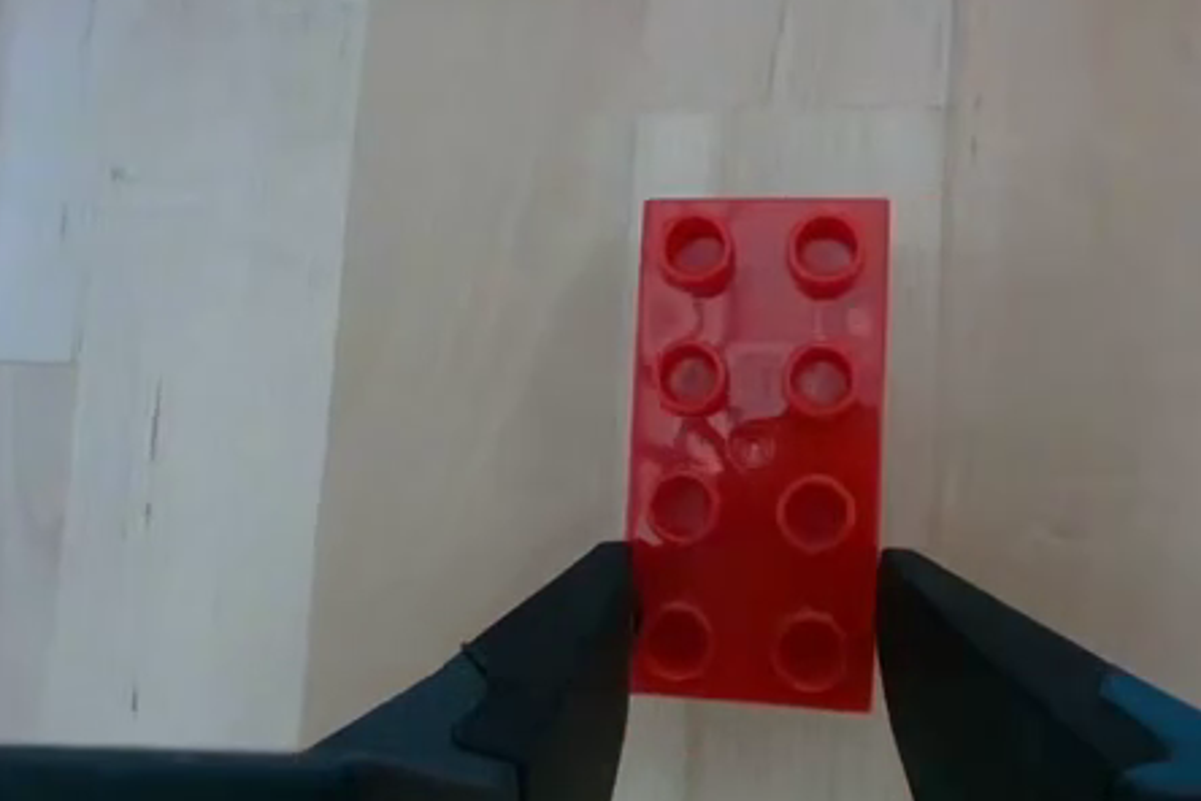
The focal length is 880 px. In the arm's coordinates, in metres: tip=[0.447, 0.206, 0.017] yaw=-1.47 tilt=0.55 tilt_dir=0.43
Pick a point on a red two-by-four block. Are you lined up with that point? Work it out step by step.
Red two-by-four block: pixel (766, 455)
Going straight down, the gripper lands at: (748, 589)
Gap right in the picture ≈ 0.004 m
Gap up in the picture ≈ 0.016 m
Picture right, in the arm's axes = (cos(yaw), sin(yaw)) = (cos(-1.47), sin(-1.47)) = (0.101, -0.995)
Picture up, in the arm's axes = (-sin(yaw), cos(yaw)) = (0.995, 0.101)
Move = gap right * picture right + gap up * picture up = 0.004 * (0.101, -0.995) + 0.016 * (0.995, 0.101) = (0.016, -0.002) m
New position = tip + move = (0.447, 0.206) + (0.016, -0.002) = (0.463, 0.204) m
Distance to move = sqrt(0.016^2 + (-0.002)^2) = 0.016 m
Lined up (within 0.02 m)? 0.016 < 0.02, so yes
